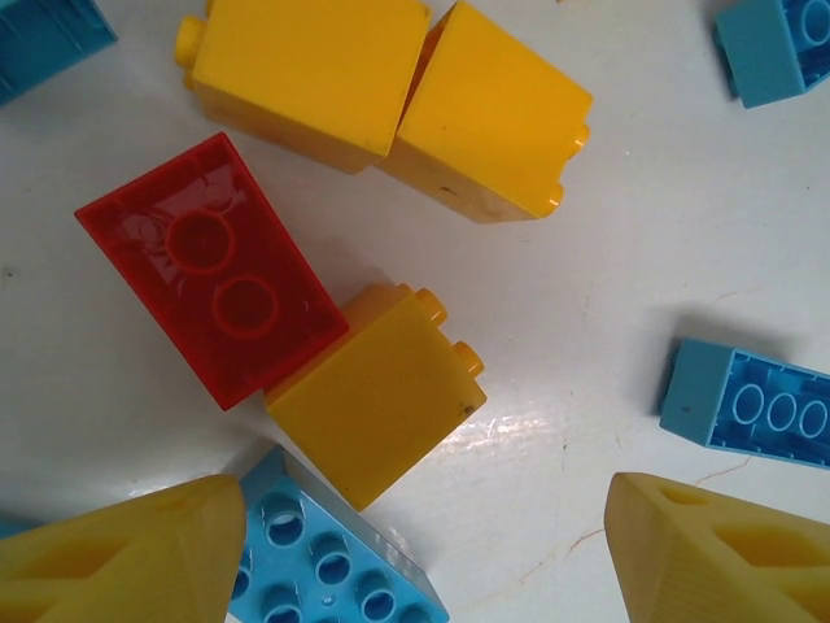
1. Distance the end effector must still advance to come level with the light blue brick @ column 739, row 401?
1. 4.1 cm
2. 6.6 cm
2.
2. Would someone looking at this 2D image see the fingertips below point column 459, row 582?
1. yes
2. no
2.
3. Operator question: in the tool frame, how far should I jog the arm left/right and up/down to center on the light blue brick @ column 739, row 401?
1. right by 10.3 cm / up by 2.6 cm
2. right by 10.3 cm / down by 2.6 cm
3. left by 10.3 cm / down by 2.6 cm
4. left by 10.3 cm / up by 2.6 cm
2.
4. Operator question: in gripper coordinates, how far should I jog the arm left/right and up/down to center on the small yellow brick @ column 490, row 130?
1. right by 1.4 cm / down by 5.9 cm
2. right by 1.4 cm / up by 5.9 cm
2.
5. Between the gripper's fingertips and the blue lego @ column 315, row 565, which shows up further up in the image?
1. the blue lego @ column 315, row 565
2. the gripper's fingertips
2.
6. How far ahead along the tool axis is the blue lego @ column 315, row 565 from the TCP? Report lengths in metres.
0.011 m.
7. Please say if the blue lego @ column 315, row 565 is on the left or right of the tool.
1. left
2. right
1.
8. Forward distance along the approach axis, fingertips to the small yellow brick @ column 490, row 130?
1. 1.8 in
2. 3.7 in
1.
